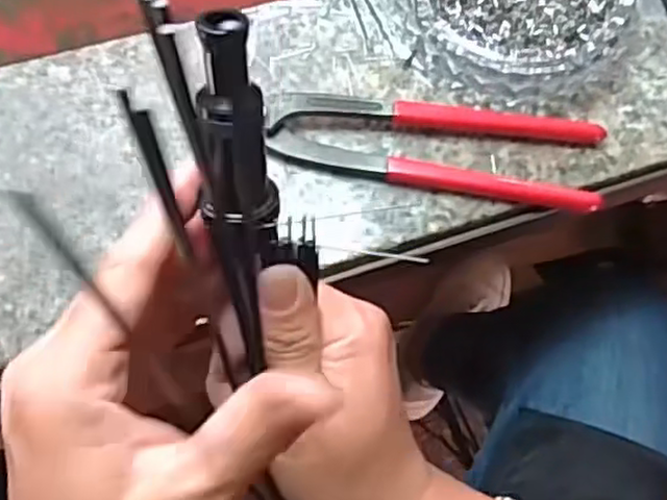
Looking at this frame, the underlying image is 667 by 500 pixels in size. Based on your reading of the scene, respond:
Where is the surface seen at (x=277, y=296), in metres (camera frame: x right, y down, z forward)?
(-0.018, 0.015, 0.232)

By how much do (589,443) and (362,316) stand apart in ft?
0.914

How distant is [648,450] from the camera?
1.482 ft

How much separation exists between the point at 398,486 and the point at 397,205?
0.480 ft

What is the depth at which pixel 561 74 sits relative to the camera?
0.359 meters

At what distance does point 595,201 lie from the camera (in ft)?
1.151

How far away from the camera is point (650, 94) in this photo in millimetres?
377

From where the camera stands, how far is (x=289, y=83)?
377 millimetres

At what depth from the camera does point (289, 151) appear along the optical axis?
35.7cm

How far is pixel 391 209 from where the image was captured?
0.357m

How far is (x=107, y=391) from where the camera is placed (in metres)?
0.192

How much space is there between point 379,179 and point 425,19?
8.9cm

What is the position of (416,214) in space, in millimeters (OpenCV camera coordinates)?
(42, -18, 356)

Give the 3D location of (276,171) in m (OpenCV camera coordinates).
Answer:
(-0.028, -0.040, 0.360)

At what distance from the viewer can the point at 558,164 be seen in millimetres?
364

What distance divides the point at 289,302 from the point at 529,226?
0.885m

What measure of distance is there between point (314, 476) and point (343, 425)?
0.020 m
